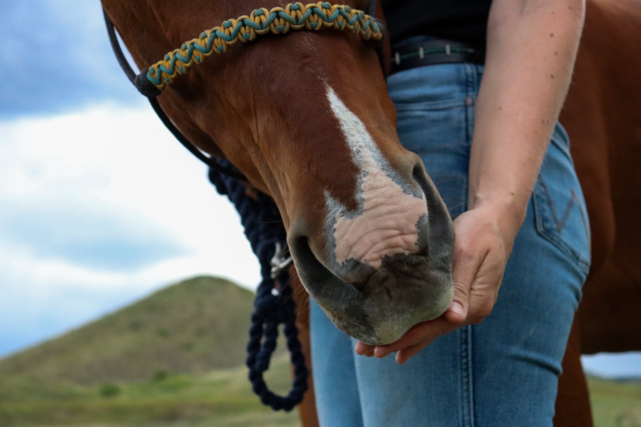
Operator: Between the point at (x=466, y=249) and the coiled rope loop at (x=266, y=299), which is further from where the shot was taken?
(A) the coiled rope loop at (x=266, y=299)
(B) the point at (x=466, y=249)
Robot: (A)
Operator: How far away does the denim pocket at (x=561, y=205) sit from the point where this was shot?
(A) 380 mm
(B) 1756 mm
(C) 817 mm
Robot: (C)
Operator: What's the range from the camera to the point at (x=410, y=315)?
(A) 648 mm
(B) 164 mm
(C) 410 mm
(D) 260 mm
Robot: (A)
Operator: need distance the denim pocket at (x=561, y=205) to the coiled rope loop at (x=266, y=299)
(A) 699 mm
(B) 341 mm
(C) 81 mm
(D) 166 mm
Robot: (B)
